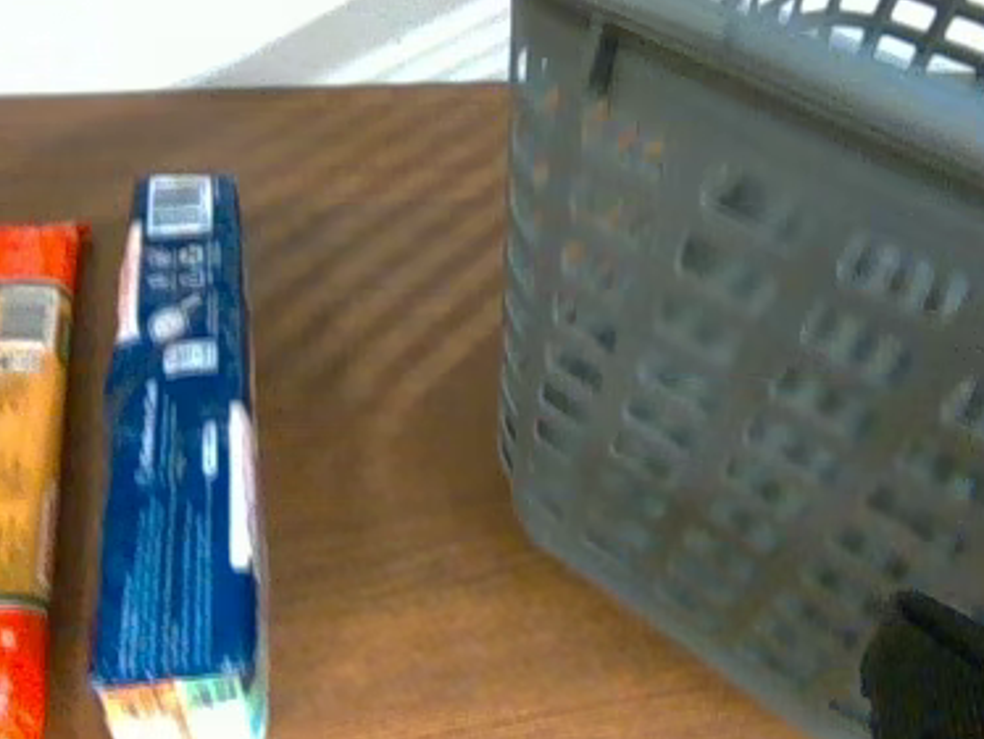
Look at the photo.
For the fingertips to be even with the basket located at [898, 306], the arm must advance 3.8 in.
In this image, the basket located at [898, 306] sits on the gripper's right.
